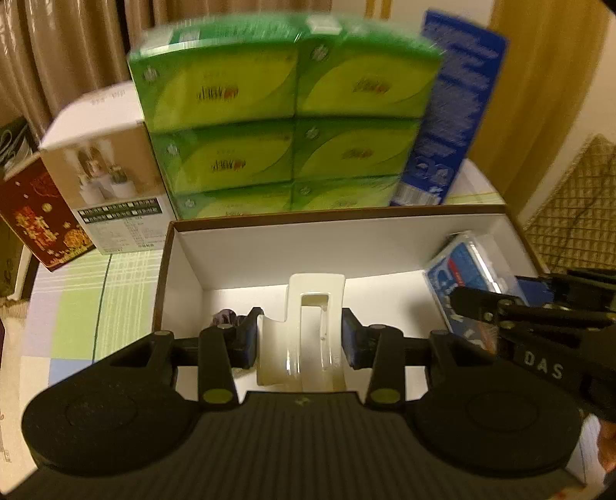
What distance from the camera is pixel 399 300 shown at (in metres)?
0.314

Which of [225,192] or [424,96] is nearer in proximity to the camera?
[424,96]

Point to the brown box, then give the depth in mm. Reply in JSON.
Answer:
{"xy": [338, 214], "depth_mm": 238}

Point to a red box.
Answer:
(34, 219)

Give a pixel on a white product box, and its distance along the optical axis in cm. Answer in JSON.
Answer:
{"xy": [104, 173], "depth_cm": 22.9}

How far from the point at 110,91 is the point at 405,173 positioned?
38.1cm

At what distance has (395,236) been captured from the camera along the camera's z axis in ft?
0.886

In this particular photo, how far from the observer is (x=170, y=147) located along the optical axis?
0.233m

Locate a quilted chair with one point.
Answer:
(577,215)

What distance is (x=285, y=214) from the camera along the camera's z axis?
23.1 cm

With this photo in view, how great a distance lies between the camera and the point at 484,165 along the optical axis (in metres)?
0.561

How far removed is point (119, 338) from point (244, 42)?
31.8cm

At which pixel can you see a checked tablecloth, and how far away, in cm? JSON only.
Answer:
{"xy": [88, 300], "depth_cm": 28.6}

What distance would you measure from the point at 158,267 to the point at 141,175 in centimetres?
12.6

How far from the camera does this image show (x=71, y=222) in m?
0.272

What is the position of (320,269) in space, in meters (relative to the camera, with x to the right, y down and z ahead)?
(0.019, 0.026, 0.302)

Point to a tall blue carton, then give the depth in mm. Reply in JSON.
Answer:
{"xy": [450, 115], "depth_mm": 265}

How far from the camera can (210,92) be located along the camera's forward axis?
0.647 ft

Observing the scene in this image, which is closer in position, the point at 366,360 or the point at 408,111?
the point at 366,360

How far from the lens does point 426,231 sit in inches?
10.68

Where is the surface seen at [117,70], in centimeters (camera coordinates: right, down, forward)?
(-72.3, -68.2, 78.9)

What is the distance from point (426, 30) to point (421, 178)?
0.192 m

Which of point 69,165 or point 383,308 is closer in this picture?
point 69,165
